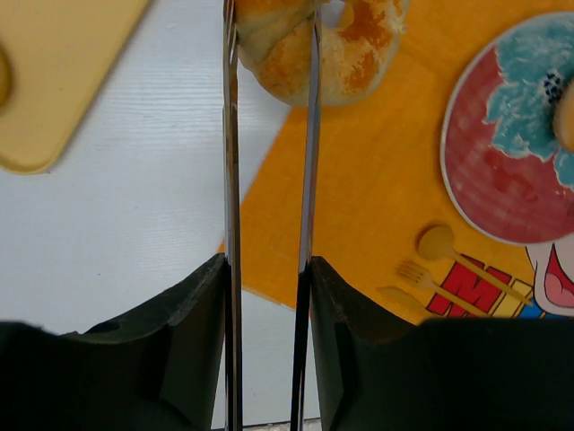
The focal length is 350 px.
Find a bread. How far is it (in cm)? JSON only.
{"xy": [273, 27], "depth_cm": 17.0}
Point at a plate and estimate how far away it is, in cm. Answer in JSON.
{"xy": [507, 170], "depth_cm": 35.1}
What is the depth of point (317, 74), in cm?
18.6
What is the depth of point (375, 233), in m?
0.36
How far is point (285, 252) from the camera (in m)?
0.36
